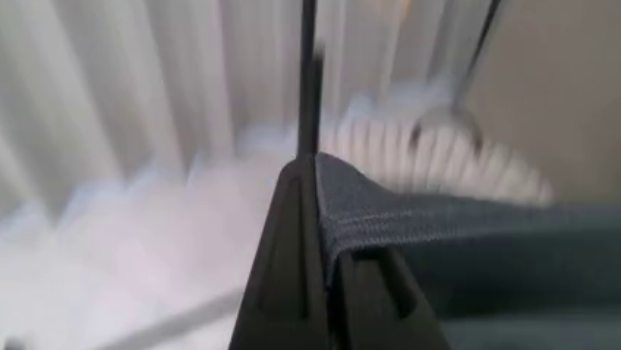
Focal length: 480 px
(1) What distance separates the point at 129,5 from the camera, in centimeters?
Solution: It's 115.9 cm away.
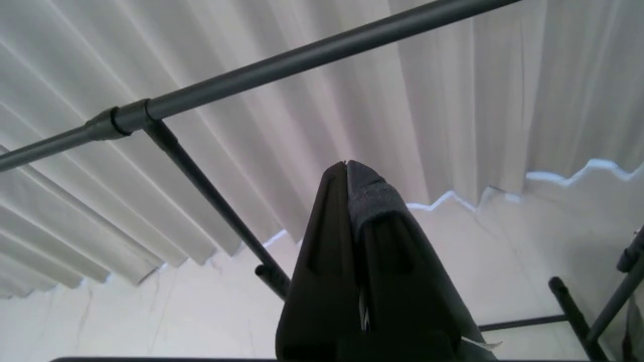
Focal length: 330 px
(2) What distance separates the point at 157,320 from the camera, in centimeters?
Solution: It's 156.8 cm away.
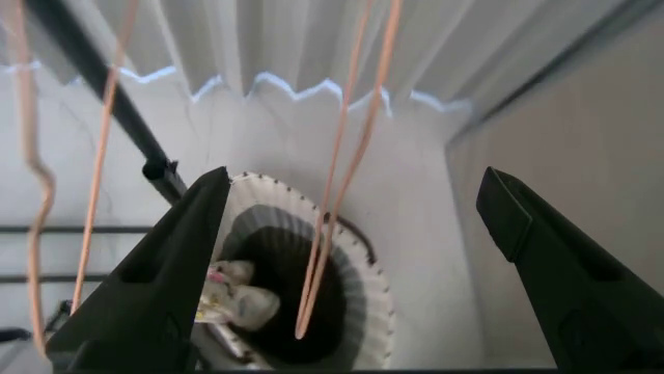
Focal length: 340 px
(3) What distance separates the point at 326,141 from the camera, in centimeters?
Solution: It's 129.8 cm away.
